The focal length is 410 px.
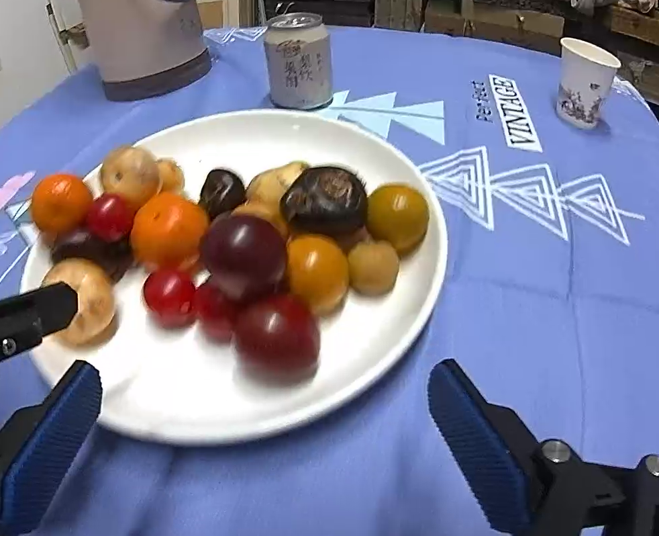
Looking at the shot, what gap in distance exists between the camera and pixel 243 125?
310mm

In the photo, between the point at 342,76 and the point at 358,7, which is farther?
the point at 358,7

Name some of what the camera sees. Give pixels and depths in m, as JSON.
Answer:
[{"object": "tan fruit", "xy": [88, 303], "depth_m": 0.189}]

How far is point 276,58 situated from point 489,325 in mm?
298

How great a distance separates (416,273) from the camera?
0.216 meters

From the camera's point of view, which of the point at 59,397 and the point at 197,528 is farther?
the point at 197,528

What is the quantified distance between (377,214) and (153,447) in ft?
0.545

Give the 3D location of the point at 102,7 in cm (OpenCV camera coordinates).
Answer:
(-25.3, -30.7, 35.6)

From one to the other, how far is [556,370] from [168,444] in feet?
0.674

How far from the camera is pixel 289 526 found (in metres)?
0.153

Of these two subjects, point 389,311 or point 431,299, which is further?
point 389,311

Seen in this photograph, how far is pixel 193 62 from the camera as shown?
0.459 m

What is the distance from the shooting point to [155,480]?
163 mm

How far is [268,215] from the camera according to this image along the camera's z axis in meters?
0.224

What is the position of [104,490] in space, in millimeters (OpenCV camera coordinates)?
(-103, 110, 156)

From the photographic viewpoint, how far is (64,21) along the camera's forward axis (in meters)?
1.105

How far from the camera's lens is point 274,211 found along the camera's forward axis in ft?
0.741

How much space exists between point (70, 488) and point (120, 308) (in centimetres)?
11.1
